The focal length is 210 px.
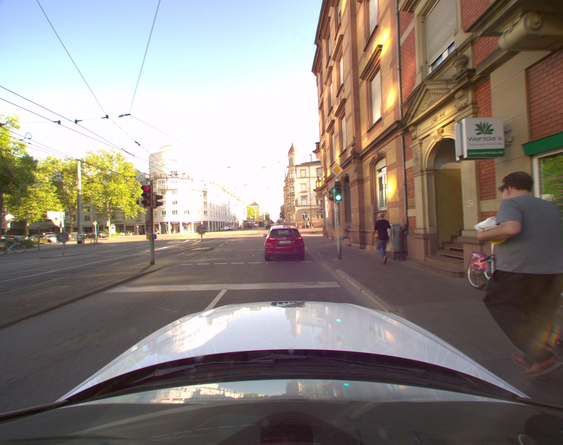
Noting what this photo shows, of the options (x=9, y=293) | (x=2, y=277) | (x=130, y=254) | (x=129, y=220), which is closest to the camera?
(x=9, y=293)

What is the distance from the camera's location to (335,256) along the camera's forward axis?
9267 millimetres

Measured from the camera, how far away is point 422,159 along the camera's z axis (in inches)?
251

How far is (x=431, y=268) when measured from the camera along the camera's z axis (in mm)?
5690

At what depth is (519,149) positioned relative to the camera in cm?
362

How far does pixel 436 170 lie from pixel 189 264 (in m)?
9.06

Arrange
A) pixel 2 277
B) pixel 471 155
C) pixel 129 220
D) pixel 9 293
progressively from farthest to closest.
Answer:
pixel 129 220
pixel 2 277
pixel 9 293
pixel 471 155

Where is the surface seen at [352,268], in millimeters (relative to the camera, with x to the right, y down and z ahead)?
(2069, 1450, 6494)

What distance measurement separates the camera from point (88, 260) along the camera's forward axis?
9.83 m

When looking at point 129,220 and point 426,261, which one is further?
point 129,220

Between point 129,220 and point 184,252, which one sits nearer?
point 184,252

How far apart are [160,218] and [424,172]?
215 feet

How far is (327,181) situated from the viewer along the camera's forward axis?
16.4m

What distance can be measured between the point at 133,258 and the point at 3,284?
15.2ft

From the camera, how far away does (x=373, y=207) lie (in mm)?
9870

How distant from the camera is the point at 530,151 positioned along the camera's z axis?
3.47 meters

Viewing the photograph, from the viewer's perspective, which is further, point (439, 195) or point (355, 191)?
point (355, 191)

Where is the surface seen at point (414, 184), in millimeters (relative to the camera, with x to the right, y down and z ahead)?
(4076, -1156, 6666)

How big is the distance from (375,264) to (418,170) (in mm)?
3170

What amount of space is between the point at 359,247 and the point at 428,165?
5.28m

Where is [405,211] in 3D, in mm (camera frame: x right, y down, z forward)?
(4146, -347, 7277)

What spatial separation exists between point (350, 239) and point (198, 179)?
59.9 meters

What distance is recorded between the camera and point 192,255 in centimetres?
1066
